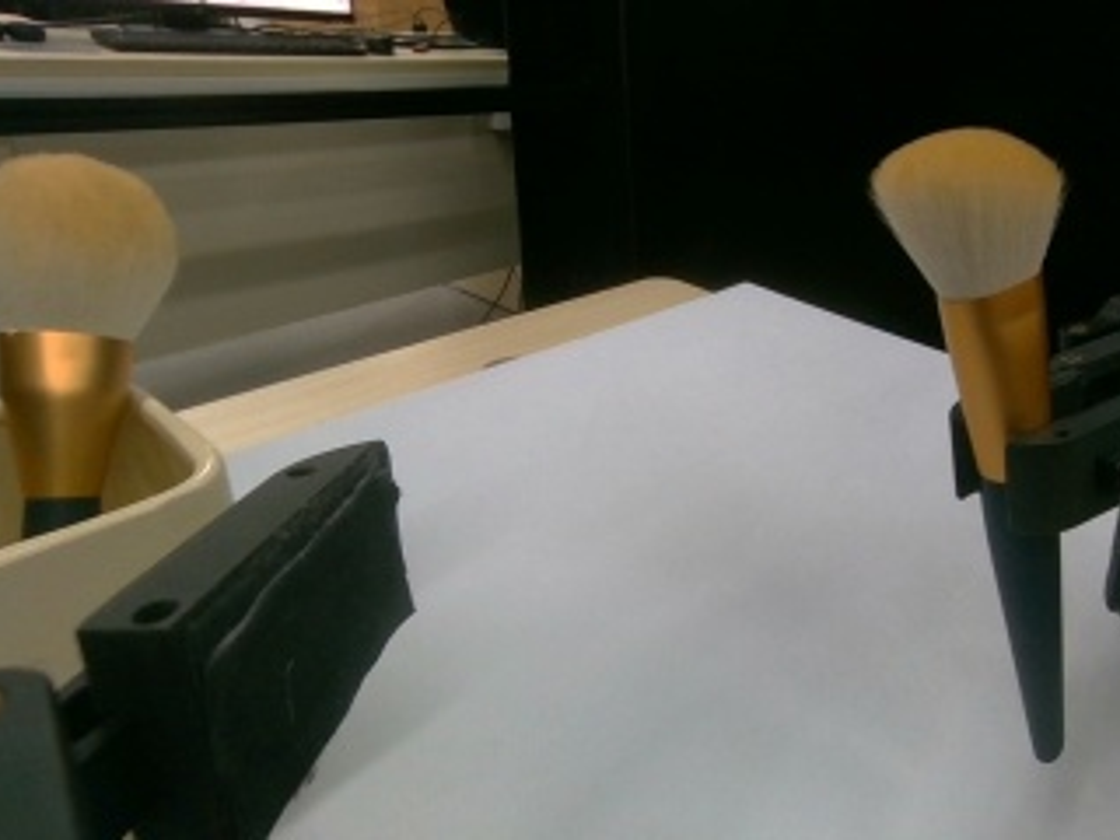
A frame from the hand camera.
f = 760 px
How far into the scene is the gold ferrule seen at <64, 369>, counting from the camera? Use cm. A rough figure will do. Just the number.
21
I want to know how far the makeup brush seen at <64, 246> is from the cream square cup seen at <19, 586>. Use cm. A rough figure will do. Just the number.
9
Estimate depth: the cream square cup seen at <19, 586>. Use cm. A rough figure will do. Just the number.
16
